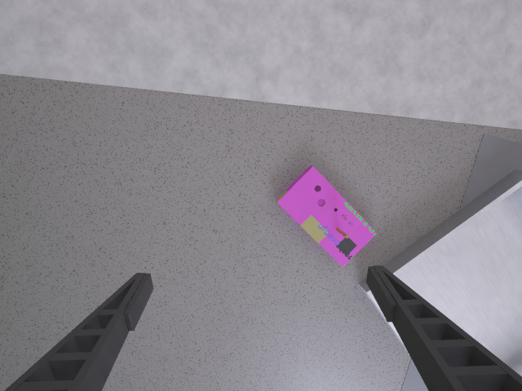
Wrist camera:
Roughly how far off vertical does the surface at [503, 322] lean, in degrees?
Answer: 90°.
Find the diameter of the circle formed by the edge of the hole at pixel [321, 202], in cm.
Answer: 1 cm.
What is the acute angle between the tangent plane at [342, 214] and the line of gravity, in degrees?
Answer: 90°.
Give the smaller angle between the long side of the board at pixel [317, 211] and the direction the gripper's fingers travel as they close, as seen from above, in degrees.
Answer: 46°.
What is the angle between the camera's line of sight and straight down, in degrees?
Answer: 11°.
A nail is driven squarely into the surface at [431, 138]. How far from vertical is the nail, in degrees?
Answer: 0°.
